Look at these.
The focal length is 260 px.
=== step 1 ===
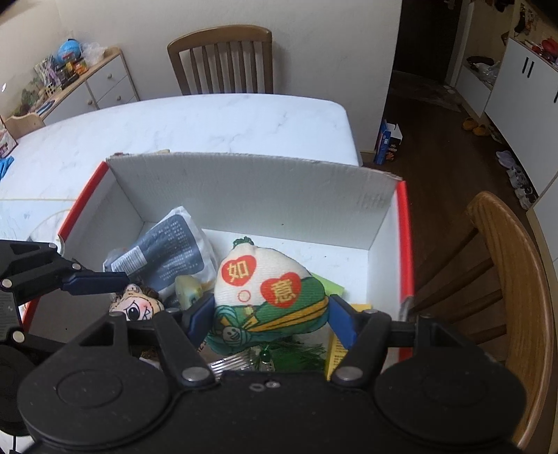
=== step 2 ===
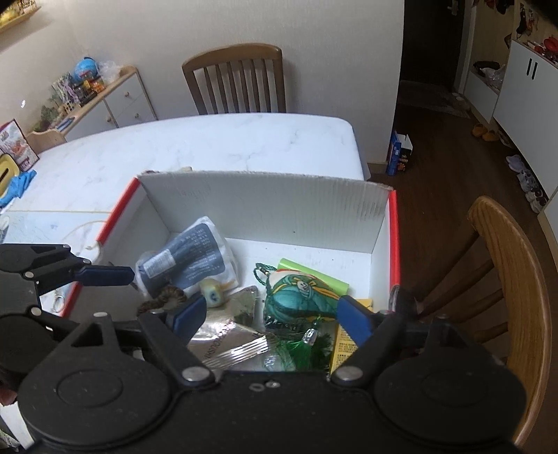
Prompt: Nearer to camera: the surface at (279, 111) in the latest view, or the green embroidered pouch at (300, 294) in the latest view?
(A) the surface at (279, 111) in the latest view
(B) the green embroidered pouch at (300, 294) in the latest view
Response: (B)

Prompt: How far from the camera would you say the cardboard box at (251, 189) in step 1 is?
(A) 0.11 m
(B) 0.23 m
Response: (B)

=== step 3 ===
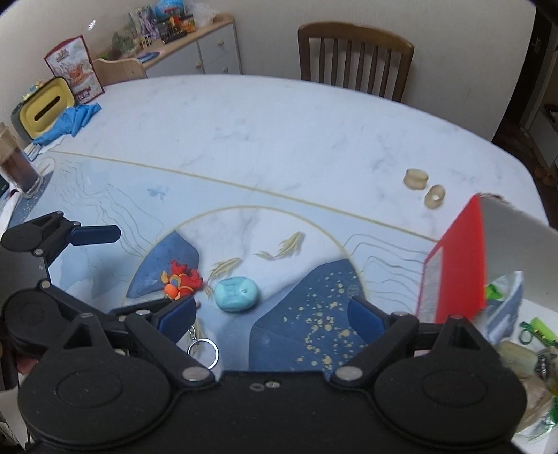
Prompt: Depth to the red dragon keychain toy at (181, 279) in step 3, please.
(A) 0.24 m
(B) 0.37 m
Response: (A)

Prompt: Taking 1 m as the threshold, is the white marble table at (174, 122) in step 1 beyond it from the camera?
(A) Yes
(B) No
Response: (B)

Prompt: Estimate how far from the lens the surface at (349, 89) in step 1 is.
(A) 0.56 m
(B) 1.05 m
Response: (B)

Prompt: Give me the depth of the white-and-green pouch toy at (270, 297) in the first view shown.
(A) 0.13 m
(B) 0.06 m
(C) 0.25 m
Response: (A)

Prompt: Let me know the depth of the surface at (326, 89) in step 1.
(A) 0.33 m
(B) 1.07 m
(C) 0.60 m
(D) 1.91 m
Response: (B)

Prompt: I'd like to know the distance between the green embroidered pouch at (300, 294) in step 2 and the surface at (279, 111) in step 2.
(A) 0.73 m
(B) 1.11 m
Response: (B)

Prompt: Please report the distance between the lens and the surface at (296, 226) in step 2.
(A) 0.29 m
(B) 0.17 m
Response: (A)

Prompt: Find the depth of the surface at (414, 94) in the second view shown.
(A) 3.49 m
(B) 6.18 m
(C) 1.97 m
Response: (C)

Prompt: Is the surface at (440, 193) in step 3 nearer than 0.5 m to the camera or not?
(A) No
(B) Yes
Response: (B)

